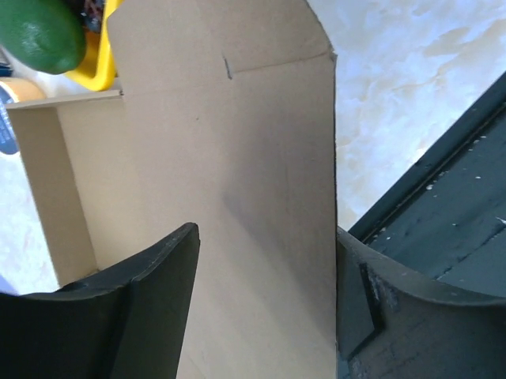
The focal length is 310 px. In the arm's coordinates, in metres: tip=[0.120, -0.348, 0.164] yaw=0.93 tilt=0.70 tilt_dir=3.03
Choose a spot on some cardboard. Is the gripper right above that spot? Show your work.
Cardboard: at (103, 159)
Going straight down, the gripper lands at: (325, 167)
Gap right in the image: about -0.271 m
Gap up in the image: about -0.009 m, after correcting for the viewing angle (in raw pixels, the point is above the landing spot)
Image right, in the arm's axes = (cos(yaw), sin(yaw)) = (cos(0.93), sin(0.93)) = (0.598, 0.802)
Image up, in the arm's axes = (-sin(yaw), cos(yaw)) = (-0.802, 0.598)
Move = gap right * image right + gap up * image up = -0.271 * (0.598, 0.802) + (-0.009) * (-0.802, 0.598) = (-0.155, -0.223) m
Goal = tip + move = (0.120, -0.348) + (-0.155, -0.223) = (-0.035, -0.571) m
Distance to move = sqrt((-0.155)^2 + (-0.223)^2) = 0.272 m
Lined up (within 0.02 m)? 0.272 >= 0.02, so no
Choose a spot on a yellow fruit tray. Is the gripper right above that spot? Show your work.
Yellow fruit tray: at (96, 73)
Going straight down, the gripper lands at: (325, 167)
Gap right in the image: about -0.207 m
Gap up in the image: about 0.087 m
Image right, in the arm's axes = (cos(yaw), sin(yaw)) = (cos(0.93), sin(0.93)) = (0.598, 0.802)
Image up, in the arm's axes = (-sin(yaw), cos(yaw)) = (-0.802, 0.598)
Move = gap right * image right + gap up * image up = -0.207 * (0.598, 0.802) + 0.087 * (-0.802, 0.598) = (-0.194, -0.114) m
Goal = tip + move = (0.120, -0.348) + (-0.194, -0.114) = (-0.074, -0.462) m
Distance to move = sqrt((-0.194)^2 + (-0.114)^2) = 0.225 m
Lined up (within 0.02 m)? 0.225 >= 0.02, so no
